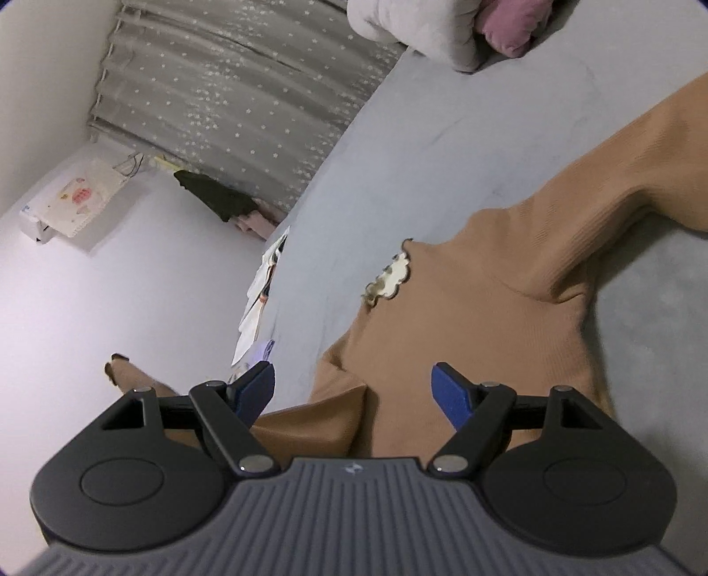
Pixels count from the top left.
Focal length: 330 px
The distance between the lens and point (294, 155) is 245.9 cm.
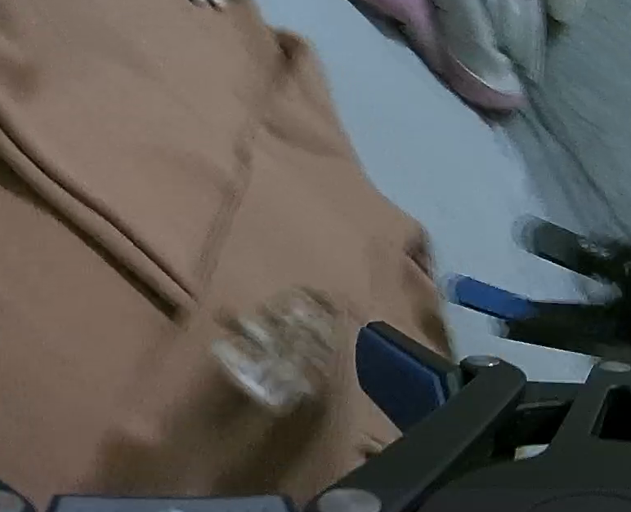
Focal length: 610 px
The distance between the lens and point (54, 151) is 20.0 cm.
